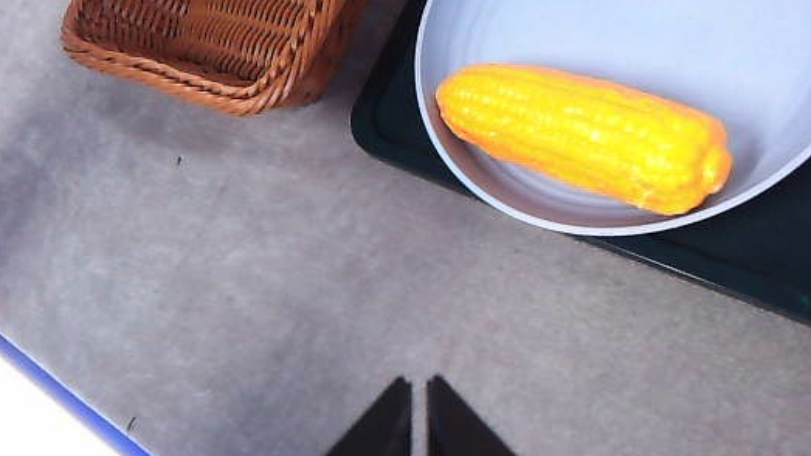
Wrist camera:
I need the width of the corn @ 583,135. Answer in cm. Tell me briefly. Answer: About 4.5 cm.
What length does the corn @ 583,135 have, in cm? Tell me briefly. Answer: Best guess, 13.0 cm.
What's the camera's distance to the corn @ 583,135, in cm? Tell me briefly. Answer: Around 28.0 cm.
